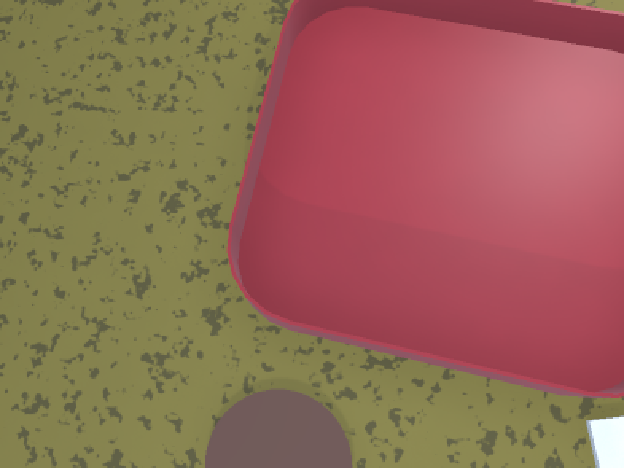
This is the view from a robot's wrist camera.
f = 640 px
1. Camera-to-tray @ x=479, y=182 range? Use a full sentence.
The tray @ x=479, y=182 sits 438 mm from the camera.
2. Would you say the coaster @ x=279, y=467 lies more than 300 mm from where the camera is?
Yes
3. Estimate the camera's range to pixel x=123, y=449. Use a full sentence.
The distance from the camera to pixel x=123, y=449 is 399 mm.
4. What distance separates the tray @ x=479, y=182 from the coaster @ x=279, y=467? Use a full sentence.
The straight-line distance between the tray @ x=479, y=182 and the coaster @ x=279, y=467 is 226 mm.
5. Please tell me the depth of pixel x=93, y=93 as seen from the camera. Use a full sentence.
Looking through the camera, pixel x=93, y=93 is about 459 mm away.
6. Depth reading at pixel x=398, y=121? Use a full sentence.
Along the camera's viewing axis, pixel x=398, y=121 is 448 mm out.
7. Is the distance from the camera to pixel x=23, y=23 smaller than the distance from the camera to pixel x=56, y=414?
No
